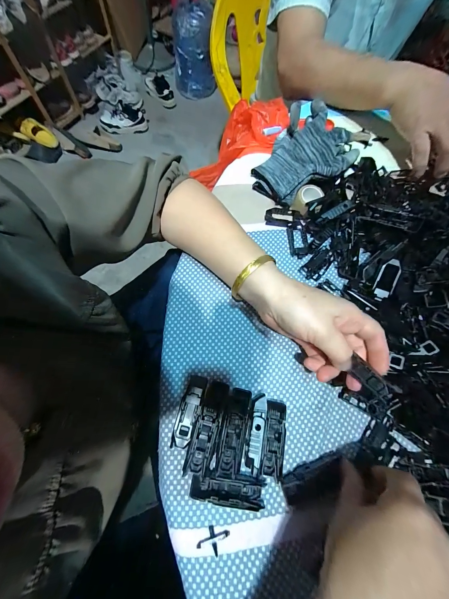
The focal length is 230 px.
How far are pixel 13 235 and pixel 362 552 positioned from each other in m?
0.301

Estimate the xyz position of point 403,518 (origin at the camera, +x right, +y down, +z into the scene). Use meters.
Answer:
(0.112, 0.137, 0.147)

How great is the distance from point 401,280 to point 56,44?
2236 mm

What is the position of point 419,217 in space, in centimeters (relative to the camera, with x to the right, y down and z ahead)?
(22.8, -9.6, 27.4)

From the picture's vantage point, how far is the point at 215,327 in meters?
0.270

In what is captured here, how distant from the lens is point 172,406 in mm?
238

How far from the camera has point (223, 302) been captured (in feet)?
0.921

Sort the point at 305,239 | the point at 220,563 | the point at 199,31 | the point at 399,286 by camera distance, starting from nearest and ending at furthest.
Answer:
the point at 220,563, the point at 399,286, the point at 305,239, the point at 199,31

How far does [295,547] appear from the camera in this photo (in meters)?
0.203

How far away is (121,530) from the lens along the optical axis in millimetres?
319

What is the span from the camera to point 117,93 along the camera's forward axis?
1626 mm

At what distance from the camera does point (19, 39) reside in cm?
118.1

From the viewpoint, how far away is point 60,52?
142.8 cm

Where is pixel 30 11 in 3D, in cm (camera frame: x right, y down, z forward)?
(-97.6, -144.8, 117.8)

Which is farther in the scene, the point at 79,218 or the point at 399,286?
the point at 399,286

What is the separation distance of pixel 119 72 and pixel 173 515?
256.9 cm

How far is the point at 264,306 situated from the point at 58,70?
2.054 metres

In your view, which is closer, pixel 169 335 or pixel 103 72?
pixel 169 335

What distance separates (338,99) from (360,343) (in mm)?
448

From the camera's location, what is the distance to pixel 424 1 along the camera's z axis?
51.8 centimetres

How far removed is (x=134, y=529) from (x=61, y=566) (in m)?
0.173

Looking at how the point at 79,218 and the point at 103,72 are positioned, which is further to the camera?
the point at 103,72

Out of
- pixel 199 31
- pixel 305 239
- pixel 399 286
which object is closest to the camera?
pixel 399 286
